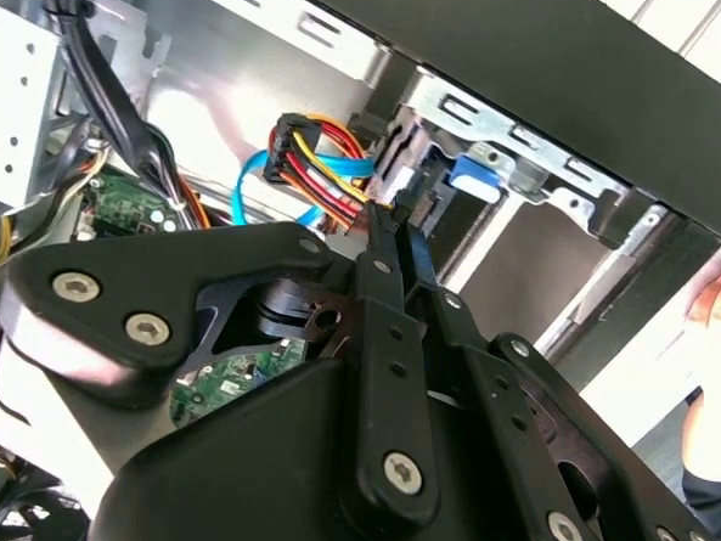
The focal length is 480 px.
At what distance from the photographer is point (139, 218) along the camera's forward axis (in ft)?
1.050

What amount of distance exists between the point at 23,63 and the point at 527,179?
6.51 inches

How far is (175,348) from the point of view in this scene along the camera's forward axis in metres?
0.070

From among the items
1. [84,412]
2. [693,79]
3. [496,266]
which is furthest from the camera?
[496,266]

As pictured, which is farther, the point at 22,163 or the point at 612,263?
the point at 612,263

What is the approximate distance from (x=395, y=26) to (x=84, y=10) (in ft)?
0.373

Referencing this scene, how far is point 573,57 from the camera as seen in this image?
0.136 m

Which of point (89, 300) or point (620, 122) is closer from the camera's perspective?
point (89, 300)

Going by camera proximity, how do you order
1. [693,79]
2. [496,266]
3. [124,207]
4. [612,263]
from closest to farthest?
[693,79] → [612,263] → [496,266] → [124,207]

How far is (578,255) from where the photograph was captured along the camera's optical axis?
0.211 m

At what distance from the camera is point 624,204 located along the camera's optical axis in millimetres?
162

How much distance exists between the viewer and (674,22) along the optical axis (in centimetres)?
29.2

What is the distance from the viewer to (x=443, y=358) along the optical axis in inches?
4.21

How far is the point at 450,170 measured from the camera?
17.0cm

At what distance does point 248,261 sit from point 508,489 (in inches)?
2.41

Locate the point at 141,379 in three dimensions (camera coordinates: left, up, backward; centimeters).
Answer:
(3.1, -1.5, -6.6)

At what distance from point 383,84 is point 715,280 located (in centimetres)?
36.0

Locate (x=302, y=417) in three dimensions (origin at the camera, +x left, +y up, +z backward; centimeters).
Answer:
(0.9, -2.3, -7.4)

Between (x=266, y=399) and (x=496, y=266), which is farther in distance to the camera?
(x=496, y=266)

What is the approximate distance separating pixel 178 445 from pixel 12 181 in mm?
142

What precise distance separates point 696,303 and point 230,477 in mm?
428

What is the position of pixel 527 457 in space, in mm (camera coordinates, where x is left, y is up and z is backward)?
(-26, -30, -76)

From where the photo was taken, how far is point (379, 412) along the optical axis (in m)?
0.072
